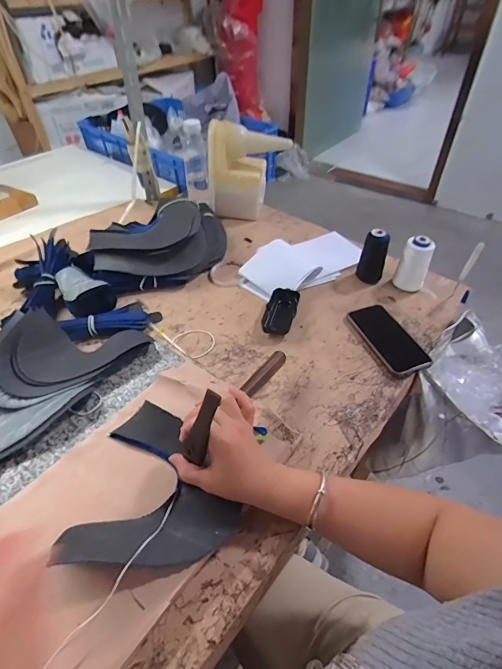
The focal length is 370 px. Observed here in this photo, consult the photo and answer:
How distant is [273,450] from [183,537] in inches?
5.68

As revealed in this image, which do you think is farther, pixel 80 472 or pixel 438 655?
pixel 80 472

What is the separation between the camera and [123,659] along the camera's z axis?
33.7 centimetres

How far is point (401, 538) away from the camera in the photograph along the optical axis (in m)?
0.38

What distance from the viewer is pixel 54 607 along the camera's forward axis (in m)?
0.36

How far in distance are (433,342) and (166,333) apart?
1.510ft

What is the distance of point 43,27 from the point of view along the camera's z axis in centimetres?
171.3

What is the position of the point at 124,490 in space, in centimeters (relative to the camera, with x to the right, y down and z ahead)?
(-15.1, 18.5, 44.0)

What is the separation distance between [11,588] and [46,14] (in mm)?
2315

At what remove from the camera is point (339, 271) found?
77.4cm

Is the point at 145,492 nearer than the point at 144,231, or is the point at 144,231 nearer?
the point at 145,492

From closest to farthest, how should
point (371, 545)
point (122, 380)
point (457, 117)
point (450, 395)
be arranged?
point (371, 545) < point (122, 380) < point (450, 395) < point (457, 117)

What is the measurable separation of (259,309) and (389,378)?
253 millimetres

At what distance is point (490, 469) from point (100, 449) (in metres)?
1.28

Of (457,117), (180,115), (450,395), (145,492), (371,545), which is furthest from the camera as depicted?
(457,117)

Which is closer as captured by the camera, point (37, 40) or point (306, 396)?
point (306, 396)

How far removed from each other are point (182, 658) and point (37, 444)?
0.30m

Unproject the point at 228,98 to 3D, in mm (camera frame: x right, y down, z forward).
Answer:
(-74, -798, 1249)

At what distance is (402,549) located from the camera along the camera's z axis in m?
0.38

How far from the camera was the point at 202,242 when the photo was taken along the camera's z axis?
0.74 meters

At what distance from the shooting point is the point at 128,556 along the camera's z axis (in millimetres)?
366

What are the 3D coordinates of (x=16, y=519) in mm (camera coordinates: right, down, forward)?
(-254, 200, 401)

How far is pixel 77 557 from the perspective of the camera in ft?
1.15
